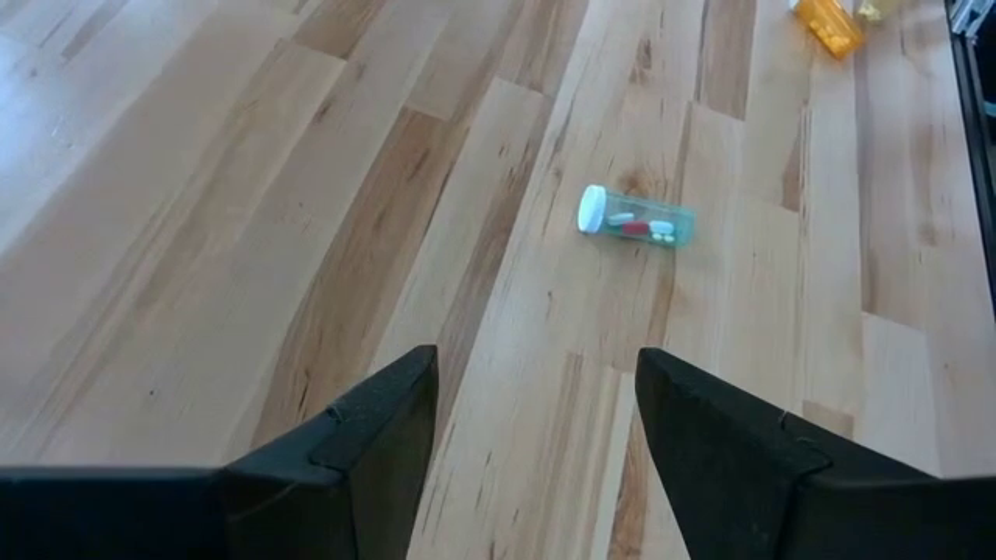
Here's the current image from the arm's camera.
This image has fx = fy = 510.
If the yellow bottle at pixel 834,39 tows the white cap at pixel 593,199 behind it, which way is the pair heading in the image, right or left? Answer in JSON. Answer: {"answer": "right"}
Which direction, right or left, would the yellow bottle at pixel 834,39 travel in this view if relocated farther from the gripper on the same side? Answer in JSON. Answer: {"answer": "right"}
In top-left-origin pixel coordinates, would checking whether the y of the white cap at pixel 593,199 is below the y of the yellow bottle at pixel 834,39 numerically return true? Answer in JSON. Answer: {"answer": "no"}
To close the sideways distance to the white cap at pixel 593,199, should the arm shift right or left as seen by the wrist camera? Answer in JSON. Answer: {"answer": "right"}
